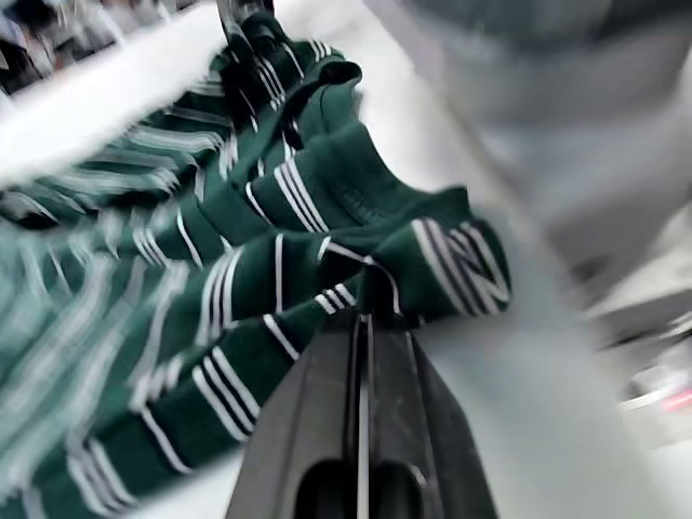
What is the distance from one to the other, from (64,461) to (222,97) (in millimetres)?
235

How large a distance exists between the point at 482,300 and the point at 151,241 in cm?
16.4

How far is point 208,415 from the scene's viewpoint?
0.106m

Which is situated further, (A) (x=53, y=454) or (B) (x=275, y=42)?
(B) (x=275, y=42)

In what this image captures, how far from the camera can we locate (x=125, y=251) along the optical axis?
6.92 inches

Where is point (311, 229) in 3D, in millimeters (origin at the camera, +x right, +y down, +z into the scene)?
(-18, -24, 144)

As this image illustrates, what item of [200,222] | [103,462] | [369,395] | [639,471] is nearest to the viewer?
[369,395]

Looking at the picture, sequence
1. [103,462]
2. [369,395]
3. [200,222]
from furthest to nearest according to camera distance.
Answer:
[200,222]
[103,462]
[369,395]

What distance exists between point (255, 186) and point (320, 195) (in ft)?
0.167

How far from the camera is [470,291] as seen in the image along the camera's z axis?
94mm

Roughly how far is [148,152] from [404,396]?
0.262m

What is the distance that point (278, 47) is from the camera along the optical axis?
0.237m

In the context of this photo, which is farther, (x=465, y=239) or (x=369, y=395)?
(x=465, y=239)

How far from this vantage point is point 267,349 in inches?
4.11

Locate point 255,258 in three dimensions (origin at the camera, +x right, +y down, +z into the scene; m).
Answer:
(-0.037, -0.009, 0.123)

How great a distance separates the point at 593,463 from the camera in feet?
0.317

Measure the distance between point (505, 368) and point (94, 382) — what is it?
0.596 feet

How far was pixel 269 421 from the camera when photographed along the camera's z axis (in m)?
0.059

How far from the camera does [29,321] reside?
0.569 ft

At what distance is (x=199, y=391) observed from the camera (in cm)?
10.5

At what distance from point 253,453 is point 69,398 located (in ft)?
0.521

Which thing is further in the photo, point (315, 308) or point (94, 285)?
point (94, 285)

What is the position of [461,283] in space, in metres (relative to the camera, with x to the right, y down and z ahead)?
(0.030, 0.000, 0.092)
